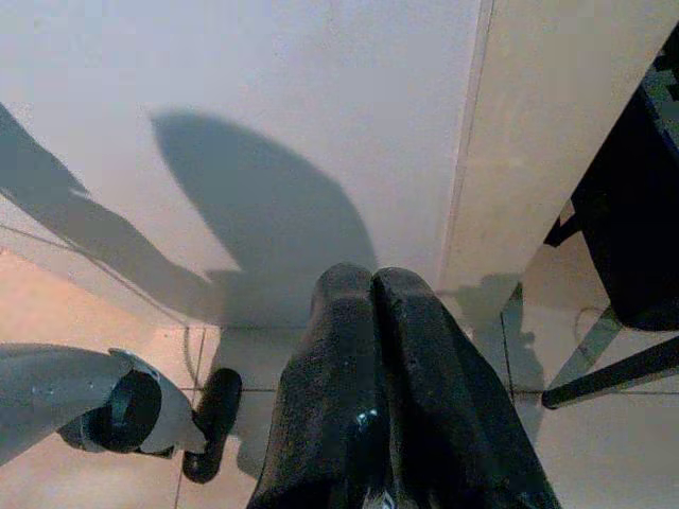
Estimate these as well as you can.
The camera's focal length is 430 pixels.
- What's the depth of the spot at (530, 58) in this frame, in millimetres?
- Depth: 237 millimetres.
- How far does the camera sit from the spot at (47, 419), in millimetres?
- It's about 341 millimetres away.
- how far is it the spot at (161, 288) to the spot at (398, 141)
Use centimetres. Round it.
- 46 centimetres or so.
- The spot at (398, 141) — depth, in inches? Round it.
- The camera is 12 inches from the spot at (398, 141).
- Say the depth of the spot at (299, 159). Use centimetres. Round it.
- 33 centimetres, roughly.
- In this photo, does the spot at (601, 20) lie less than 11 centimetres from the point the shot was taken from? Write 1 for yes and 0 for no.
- 0
